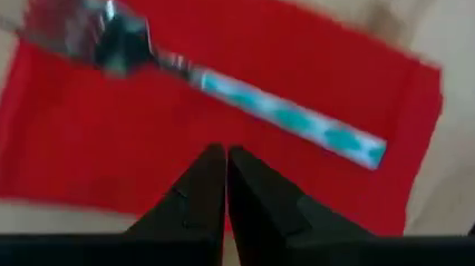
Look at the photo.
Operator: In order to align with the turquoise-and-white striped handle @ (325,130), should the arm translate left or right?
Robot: right
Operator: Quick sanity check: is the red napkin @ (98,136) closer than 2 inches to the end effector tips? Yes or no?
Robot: no
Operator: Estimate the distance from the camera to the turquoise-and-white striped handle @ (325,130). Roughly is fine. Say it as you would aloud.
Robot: eight inches
